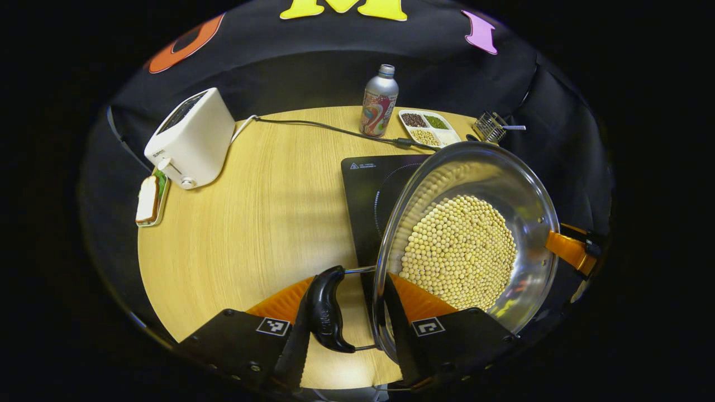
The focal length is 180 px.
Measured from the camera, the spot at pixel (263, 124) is 36.8 cm away.
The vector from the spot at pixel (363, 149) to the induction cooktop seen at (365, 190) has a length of 14.9 cm.
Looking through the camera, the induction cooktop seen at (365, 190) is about 24.4 cm away.
